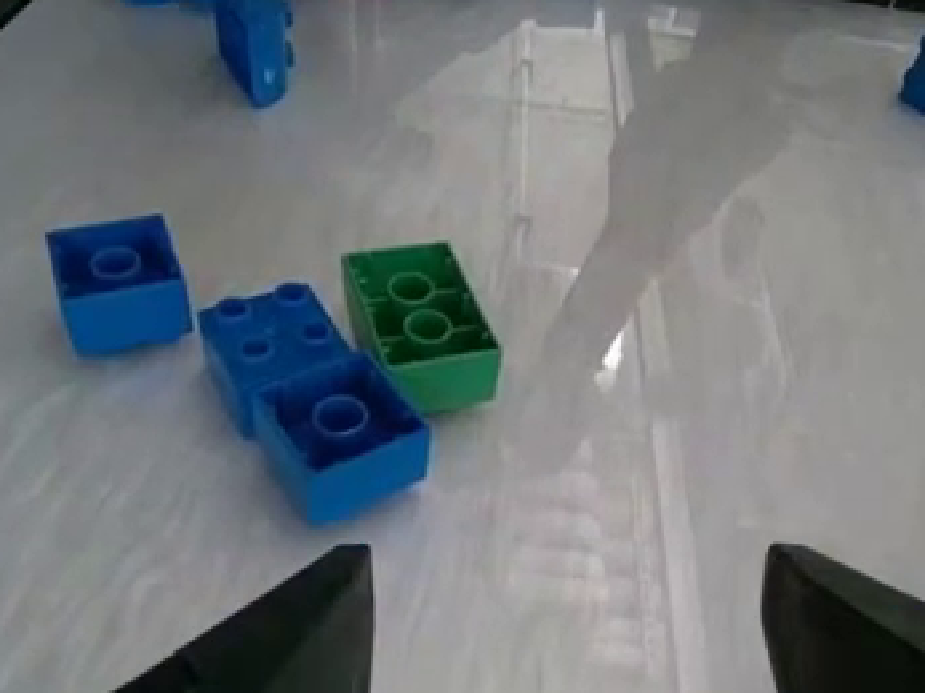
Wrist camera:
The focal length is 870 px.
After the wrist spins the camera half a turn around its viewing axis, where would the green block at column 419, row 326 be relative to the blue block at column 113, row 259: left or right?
left

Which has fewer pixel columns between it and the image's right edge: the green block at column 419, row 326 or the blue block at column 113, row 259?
the green block

